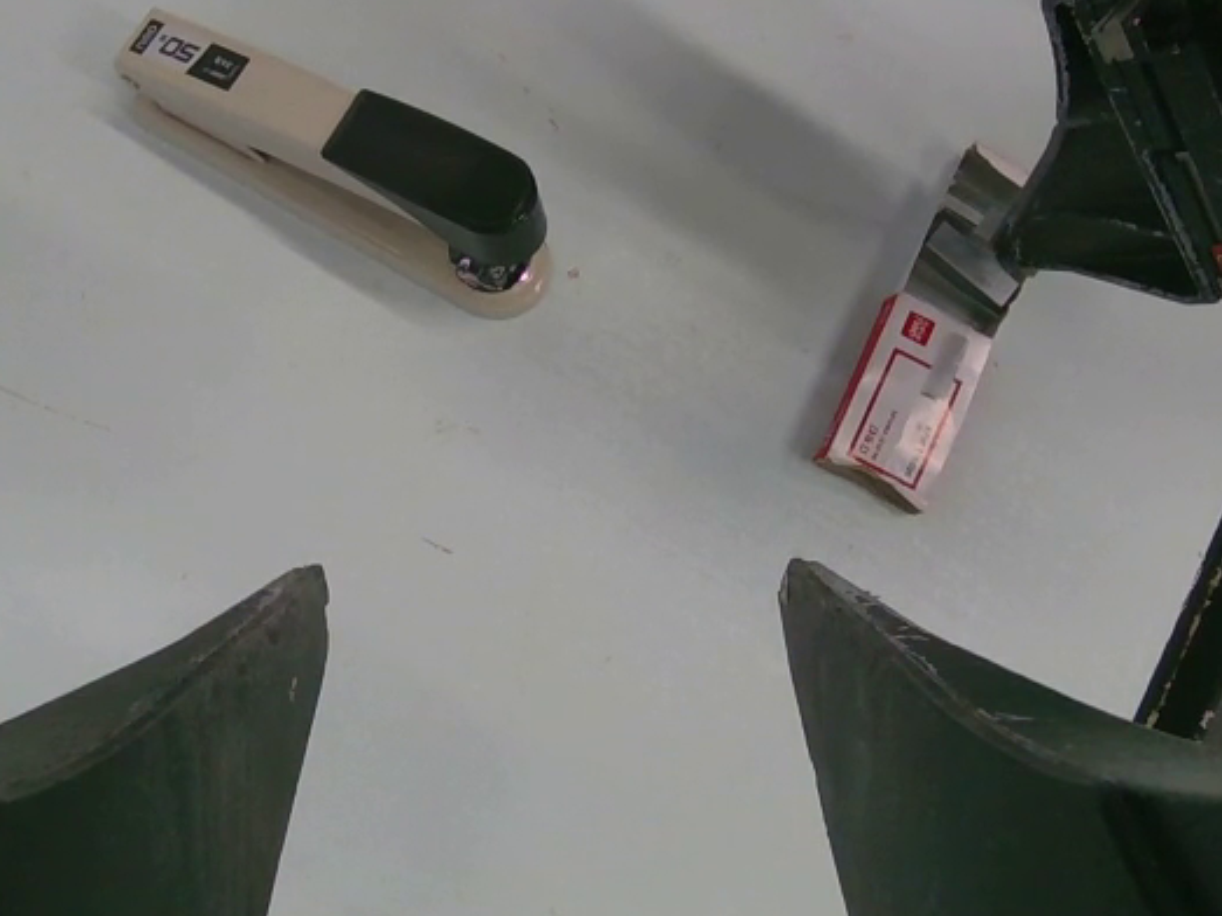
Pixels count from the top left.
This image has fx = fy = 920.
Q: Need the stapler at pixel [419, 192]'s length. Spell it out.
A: one hundred fifty-nine millimetres
